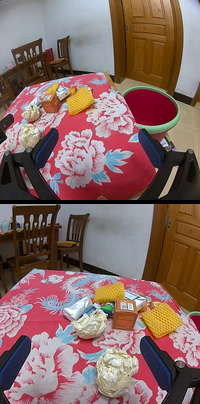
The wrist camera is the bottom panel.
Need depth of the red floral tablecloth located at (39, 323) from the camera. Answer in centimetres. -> 25.3 cm.
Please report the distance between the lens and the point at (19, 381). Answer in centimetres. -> 14.1 cm.
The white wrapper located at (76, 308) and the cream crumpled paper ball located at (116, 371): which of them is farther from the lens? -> The white wrapper.
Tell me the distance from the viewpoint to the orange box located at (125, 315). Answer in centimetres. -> 24.7 cm.
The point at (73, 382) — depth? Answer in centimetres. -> 16.3 cm.
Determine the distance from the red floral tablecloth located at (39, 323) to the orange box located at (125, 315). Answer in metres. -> 0.177 m.
